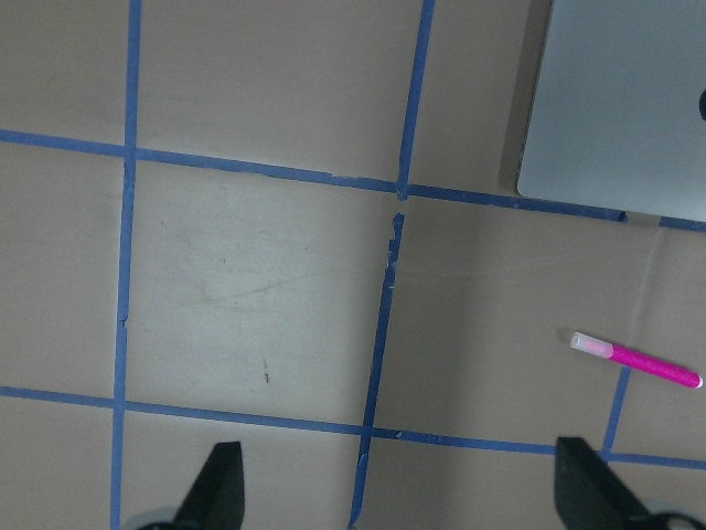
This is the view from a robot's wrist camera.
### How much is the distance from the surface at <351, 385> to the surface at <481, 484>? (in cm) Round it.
About 17 centimeters

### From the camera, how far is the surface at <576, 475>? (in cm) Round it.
About 13 centimeters

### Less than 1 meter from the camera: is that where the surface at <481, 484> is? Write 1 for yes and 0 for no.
1

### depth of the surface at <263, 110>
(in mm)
About 445 millimeters

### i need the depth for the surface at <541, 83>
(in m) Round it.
About 0.44 meters

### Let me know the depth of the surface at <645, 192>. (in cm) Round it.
About 45 centimeters

